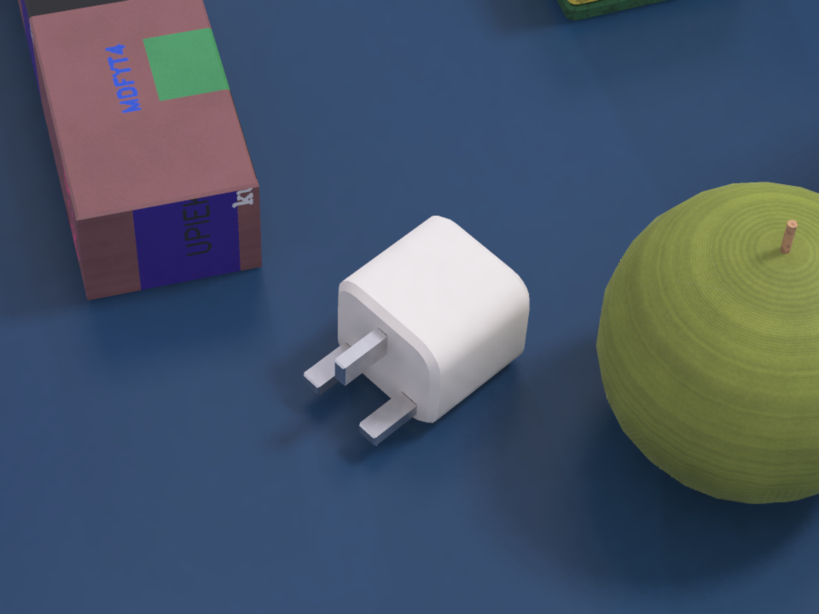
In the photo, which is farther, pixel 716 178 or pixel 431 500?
pixel 716 178

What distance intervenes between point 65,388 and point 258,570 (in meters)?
0.078

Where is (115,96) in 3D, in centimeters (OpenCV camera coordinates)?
(-8.2, -5.9, 59.9)

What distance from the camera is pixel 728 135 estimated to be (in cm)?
64.8

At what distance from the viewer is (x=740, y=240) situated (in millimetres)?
526

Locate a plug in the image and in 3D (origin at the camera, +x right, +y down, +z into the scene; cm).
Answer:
(425,325), at (0.4, 0.5, 55.7)

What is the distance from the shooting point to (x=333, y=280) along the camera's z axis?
60.9 centimetres

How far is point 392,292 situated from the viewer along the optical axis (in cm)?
56.3

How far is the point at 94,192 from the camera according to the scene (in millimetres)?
578

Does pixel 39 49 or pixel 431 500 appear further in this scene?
pixel 39 49

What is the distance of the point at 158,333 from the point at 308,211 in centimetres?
6.0

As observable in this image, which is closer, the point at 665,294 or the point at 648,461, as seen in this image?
the point at 665,294

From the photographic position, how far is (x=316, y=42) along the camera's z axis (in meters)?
0.665

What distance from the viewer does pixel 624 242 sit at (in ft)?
2.039

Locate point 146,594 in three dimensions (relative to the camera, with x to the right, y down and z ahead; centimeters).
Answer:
(-6.7, 7.3, 54.7)

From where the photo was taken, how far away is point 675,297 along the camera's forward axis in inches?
20.62

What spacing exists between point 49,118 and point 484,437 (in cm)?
15.4
